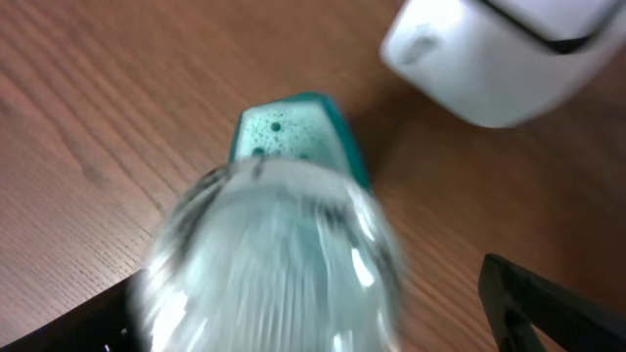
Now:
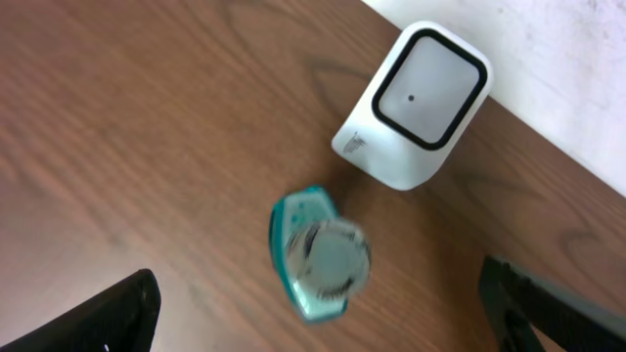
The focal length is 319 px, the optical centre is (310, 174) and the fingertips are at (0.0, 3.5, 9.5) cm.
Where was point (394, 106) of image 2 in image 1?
out of view
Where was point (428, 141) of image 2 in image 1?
[549, 36]
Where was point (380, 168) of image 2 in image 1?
[459, 91]
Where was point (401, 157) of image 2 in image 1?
[497, 71]
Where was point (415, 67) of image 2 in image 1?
out of view
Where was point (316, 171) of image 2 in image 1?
[357, 93]
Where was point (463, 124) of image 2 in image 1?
out of view
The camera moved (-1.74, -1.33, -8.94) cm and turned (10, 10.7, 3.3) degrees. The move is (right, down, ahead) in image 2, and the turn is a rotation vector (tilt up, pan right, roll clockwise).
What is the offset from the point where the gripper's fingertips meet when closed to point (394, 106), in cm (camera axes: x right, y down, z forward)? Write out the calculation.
Same point in image 1: out of view, so can't triangulate
Estimated depth: about 26.0 cm
Right of the camera = (x - centre x) * depth / focal length = (394 - 310) * 26.0 / 319 = 6.8 cm
Down from the camera = (y - centre y) * depth / focal length = (106 - 174) * 26.0 / 319 = -5.5 cm
Offset = (right, down, depth) - fingertips = (6.8, -5.5, 26.0) - (0.0, 3.5, 9.5) = (6.8, -9.0, 16.5) cm
Would closing now pinch that exact spot? no
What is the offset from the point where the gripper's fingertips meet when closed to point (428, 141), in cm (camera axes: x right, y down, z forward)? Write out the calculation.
Same point in image 1: (549, 36)
Lens distortion: small
Corrected for the turn = (549, 36) rotated by (-10, -10.7, -3.3) degrees = (451, 99)
Parallax in y = 99 - 141 = -42 px
Pixels from centre = 99 - 174 = -75 px
Depth = (focal length * move down - pixels from centre * move ahead) / parallax = (319 * (-1.33) - (-75) * (-8.94)) / (-42) = (-424.27 - 670.5) / (-42) = -1094.77 / (-42) = 26.1 cm
Right of the camera = (x - centre x) * depth / focal length = (428 - 310) * 26.1 / 319 = 9.7 cm
Down from the camera = (y - centre y) * depth / focal length = (141 - 174) * 26.1 / 319 = -2.7 cm
Offset = (right, down, depth) - fingertips = (9.7, -2.7, 26.1) - (0.0, 3.5, 9.5) = (9.7, -6.2, 16.6) cm
Would closing now pinch that exact spot? no
